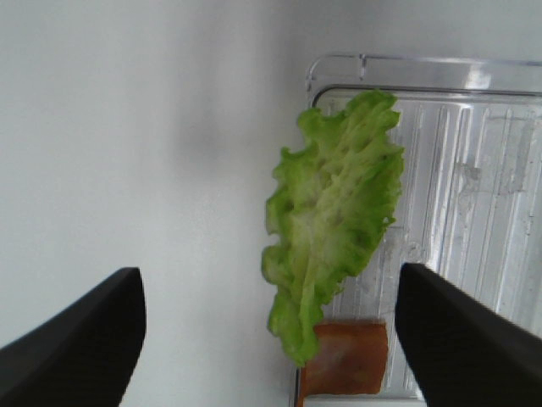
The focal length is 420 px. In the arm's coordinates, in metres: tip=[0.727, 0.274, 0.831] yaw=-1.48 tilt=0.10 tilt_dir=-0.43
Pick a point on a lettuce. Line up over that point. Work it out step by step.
Lettuce: at (330, 208)
Where the gripper would land: (266, 271)
Offset right in the picture ≈ 0.031 m
Offset up in the picture ≈ 0.004 m
Picture right, in the arm's axes = (cos(yaw), sin(yaw)) = (cos(-1.48), sin(-1.48)) = (0.091, -0.996)
Picture up, in the arm's axes = (-sin(yaw), cos(yaw)) = (0.996, 0.091)
Move = offset right × picture right + offset up × picture up = 0.031 × (0.091, -0.996) + 0.004 × (0.996, 0.091) = (0.007, -0.031) m
New position = tip + move = (0.727, 0.274) + (0.007, -0.031) = (0.734, 0.243) m
Length of the move = √(0.007² + (-0.031)²) = 0.032 m
Already lined up (within 0.02 m)? 0.032 ≥ 0.02, so no
